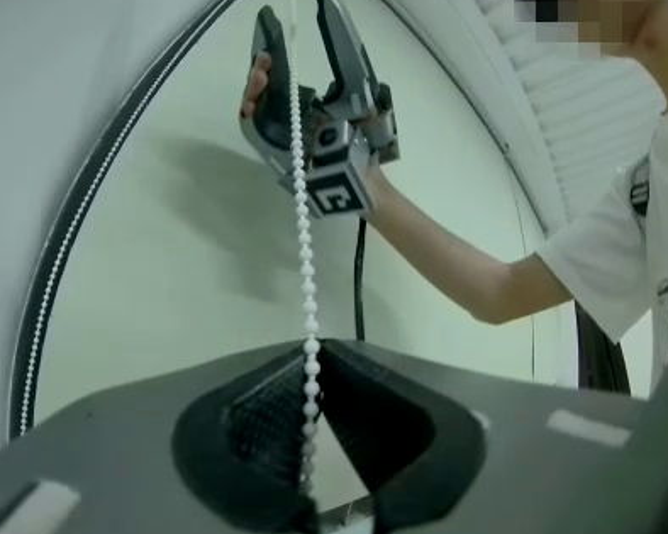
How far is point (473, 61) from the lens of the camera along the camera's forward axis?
0.905 metres

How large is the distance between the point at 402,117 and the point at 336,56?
0.446 m

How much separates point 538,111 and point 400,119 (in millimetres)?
1625

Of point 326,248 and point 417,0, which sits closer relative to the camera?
point 326,248

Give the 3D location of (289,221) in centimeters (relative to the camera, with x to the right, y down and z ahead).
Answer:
(-5.1, -5.1, 28.1)

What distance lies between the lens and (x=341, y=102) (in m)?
0.194

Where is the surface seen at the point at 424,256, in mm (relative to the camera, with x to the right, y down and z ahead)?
(107, -10, 295)

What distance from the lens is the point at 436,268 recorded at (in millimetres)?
298

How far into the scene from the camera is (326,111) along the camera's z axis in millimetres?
203

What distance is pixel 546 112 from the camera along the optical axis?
4.226ft

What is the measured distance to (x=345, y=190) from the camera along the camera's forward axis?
0.659 feet

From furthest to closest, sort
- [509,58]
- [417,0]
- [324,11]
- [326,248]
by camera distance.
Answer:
[509,58], [417,0], [326,248], [324,11]

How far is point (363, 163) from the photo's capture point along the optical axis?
7.80 inches

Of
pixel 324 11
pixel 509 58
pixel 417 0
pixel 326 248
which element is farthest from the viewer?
pixel 509 58

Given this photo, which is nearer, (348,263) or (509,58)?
(348,263)

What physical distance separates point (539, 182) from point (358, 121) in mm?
2364

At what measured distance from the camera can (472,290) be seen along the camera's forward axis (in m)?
0.299

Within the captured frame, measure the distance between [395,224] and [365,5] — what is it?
2.688 ft

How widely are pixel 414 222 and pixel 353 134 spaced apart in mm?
131

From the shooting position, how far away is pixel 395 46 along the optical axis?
0.622 metres

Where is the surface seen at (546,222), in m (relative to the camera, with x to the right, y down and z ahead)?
(2.268, -0.379, 2.272)

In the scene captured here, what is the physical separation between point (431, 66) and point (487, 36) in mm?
451

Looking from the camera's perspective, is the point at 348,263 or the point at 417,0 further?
the point at 417,0
